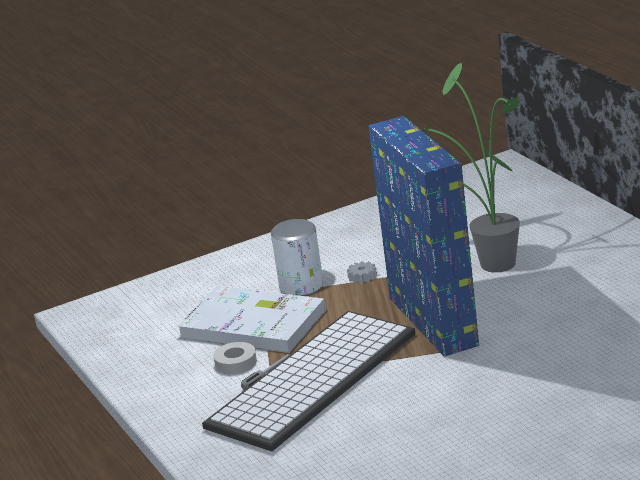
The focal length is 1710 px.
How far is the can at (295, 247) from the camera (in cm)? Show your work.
Actual size ≈ 12.6 cm
Endpoints: (291, 219), (302, 295)
Size in pixels = sqrt((302 - 291)^2 + (295 - 219)^2) = 77 px
Distance from the camera = focal length * actual size / size in pixels = 1710 * 12.6 / 77 = 279.8 cm
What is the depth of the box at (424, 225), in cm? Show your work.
Actual size ≈ 35.0 cm
Endpoints: (412, 123), (440, 352)
Size in pixels = sqrt((440 - 412)^2 + (352 - 123)^2) = 231 px
Distance from the camera = focal length * actual size / size in pixels = 1710 * 35.0 / 231 = 259.1 cm
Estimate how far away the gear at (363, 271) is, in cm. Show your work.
Actual size ≈ 4.8 cm
Endpoints: (348, 276), (375, 268)
Size in pixels = sqrt((375 - 348)^2 + (276 - 268)^2) = 28 px
Distance from the camera = focal length * actual size / size in pixels = 1710 * 4.8 / 28 = 293.1 cm
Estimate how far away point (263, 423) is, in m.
2.46
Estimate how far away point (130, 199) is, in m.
4.72
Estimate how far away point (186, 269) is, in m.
2.96
